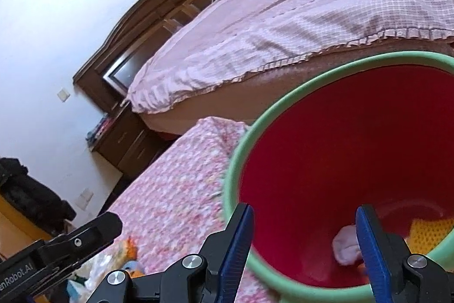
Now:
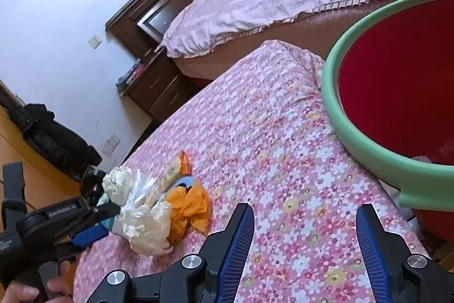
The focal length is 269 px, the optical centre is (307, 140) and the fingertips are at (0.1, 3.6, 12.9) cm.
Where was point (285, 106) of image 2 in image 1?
[202, 202]
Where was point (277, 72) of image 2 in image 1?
[202, 160]
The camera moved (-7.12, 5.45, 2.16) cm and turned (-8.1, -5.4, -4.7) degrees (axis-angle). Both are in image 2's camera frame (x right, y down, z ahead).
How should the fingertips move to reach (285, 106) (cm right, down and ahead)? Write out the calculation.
In image 1: (202, 202)
Lens distortion: too large to triangulate
Depth ≈ 27.3 cm
Right of the camera = (x − centre x) × depth ÷ focal length = (285 − 307) × 27.3 ÷ 269 = -2.2 cm
Down from the camera = (y − centre y) × depth ÷ focal length = (106 − 140) × 27.3 ÷ 269 = -3.5 cm
Offset = (right, down, depth) − fingertips = (-2.2, -3.5, 27.3) − (0.1, 3.6, 12.9) = (-2.3, -7.1, 14.4) cm
Is that point where the fingertips would close? no
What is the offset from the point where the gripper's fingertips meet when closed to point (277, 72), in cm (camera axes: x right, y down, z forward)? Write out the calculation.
In image 1: (202, 160)
Lens distortion: too large to triangulate
Depth ≈ 33.4 cm
Right of the camera ≈ -3.8 cm
Down from the camera ≈ -8.7 cm
Offset = (right, down, depth) − fingertips = (-3.8, -8.7, 33.4) − (0.1, 3.6, 12.9) = (-3.9, -12.3, 20.5) cm
Is that point where the fingertips would close? no
